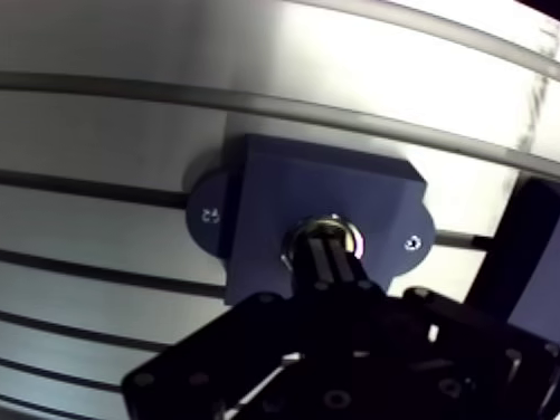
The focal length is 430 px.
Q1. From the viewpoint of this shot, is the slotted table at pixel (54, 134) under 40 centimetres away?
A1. yes

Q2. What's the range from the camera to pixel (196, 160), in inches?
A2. 7.3 inches or so.

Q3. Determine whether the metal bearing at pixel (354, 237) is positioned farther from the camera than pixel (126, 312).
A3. no

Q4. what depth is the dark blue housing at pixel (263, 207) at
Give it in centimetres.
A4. The dark blue housing at pixel (263, 207) sits about 17.5 centimetres away.

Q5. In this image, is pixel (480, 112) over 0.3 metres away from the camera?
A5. no

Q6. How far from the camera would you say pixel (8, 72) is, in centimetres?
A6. 16.2 centimetres from the camera.

